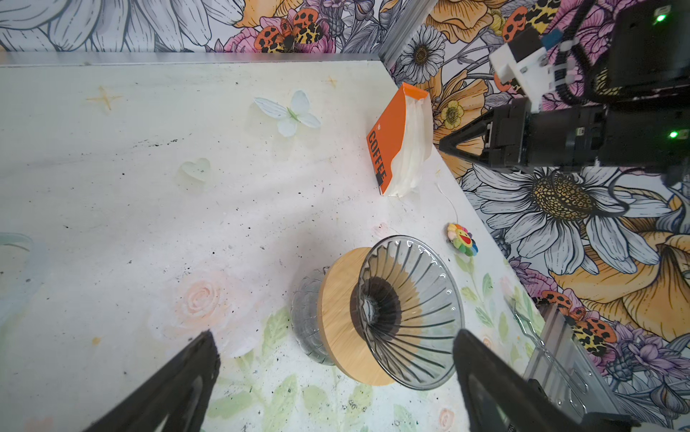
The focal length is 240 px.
<question>What is the distance between the camera and the surface at x=475, y=68? (Unit: centimetres)</question>
<answer>55.2 centimeters</answer>
<question>From the camera's point of view, which is nearer: the surface at x=206, y=26 or the surface at x=165, y=123?</question>
<answer>the surface at x=165, y=123</answer>
<question>how far the surface at x=165, y=123 from the surface at x=433, y=340
(Unit: centimetres)</question>
<answer>40.4 centimeters</answer>
